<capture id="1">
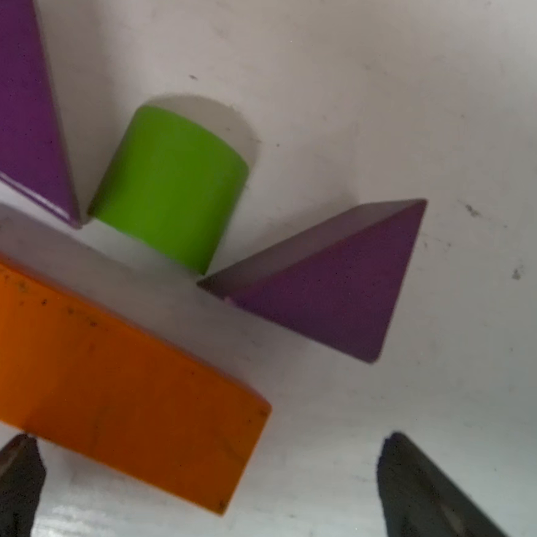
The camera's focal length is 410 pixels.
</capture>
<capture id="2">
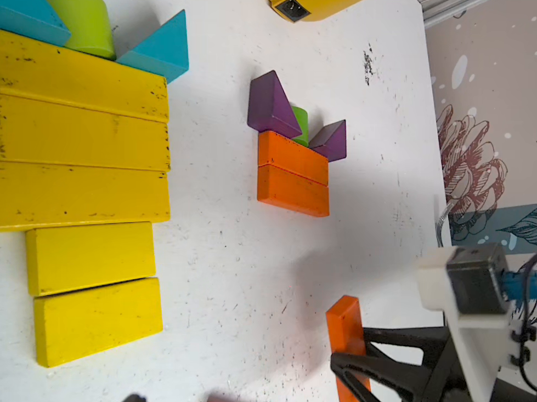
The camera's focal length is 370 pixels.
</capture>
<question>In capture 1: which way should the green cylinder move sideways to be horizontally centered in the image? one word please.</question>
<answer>right</answer>
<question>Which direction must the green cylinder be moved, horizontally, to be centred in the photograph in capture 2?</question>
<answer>right</answer>
